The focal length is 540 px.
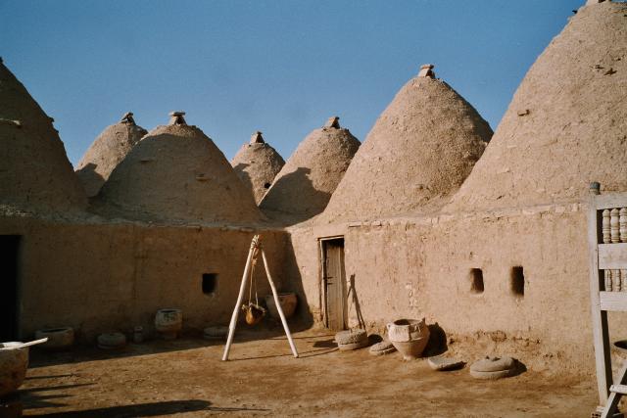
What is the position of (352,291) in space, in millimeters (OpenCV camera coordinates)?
(792, 1683, 11016)

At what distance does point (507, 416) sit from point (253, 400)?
3180 mm

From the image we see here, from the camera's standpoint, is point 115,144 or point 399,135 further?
point 115,144

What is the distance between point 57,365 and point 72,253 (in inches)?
88.9

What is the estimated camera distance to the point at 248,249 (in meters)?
12.6

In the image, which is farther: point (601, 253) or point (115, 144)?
point (115, 144)

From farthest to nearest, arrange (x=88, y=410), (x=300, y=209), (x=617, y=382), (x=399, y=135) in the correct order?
(x=300, y=209) → (x=399, y=135) → (x=88, y=410) → (x=617, y=382)

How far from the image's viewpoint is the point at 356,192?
1298 centimetres

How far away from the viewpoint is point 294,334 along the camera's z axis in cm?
1190

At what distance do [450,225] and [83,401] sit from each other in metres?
6.12

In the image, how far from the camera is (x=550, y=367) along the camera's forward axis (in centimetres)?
742

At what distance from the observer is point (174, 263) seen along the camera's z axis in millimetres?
11570

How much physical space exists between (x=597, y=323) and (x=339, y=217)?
26.1 ft

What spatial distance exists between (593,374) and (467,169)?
637 centimetres

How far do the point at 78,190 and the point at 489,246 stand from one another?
9.22 m

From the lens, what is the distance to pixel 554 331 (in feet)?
24.4

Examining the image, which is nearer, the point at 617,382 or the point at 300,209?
the point at 617,382

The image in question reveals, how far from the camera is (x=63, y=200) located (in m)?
11.5

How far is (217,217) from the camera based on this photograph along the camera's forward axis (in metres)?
14.4

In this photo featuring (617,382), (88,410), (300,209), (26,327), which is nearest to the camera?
(617,382)

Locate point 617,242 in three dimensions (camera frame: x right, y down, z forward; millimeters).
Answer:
(2904, 318, 5141)

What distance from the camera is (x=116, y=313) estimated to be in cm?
1084

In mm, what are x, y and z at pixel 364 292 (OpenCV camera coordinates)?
(1022, 1655, 10703)
